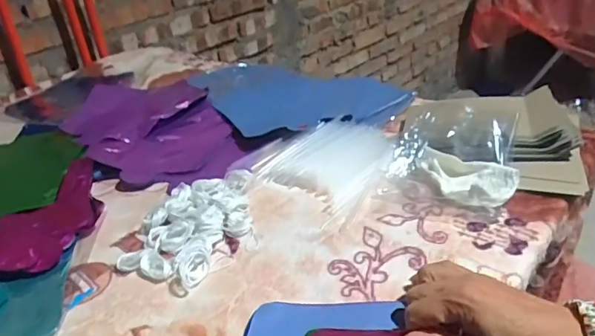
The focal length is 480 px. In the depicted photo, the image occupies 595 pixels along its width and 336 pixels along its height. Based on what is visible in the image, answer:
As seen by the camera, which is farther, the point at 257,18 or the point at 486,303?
the point at 257,18

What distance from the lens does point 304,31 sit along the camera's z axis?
154.8 centimetres

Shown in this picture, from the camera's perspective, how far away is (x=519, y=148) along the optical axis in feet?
1.800

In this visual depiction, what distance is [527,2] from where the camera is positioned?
8.372ft

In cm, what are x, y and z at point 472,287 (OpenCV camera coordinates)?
(12.1, 8.2, 33.2)

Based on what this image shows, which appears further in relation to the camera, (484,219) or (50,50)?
(50,50)

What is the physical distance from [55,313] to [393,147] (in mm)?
399

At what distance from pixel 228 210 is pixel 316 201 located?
0.100 metres

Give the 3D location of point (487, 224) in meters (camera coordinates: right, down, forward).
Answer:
(0.188, 0.056, 0.475)

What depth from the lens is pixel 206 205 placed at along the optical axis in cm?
53.4

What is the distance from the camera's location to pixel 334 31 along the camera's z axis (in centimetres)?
166.3

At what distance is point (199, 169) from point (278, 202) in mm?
136

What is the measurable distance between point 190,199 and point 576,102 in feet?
7.909

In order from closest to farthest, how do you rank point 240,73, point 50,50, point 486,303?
point 486,303
point 240,73
point 50,50

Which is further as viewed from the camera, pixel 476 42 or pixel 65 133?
pixel 476 42

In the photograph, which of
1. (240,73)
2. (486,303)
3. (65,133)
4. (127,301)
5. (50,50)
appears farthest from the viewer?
(50,50)

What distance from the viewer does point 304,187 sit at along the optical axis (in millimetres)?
565

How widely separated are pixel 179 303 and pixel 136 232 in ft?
0.431

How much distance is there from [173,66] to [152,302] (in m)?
0.692

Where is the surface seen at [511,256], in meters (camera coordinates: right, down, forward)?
(0.193, 0.079, 0.433)

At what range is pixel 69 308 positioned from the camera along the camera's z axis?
433 mm

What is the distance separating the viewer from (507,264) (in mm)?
427

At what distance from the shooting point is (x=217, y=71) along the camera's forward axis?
0.939 metres
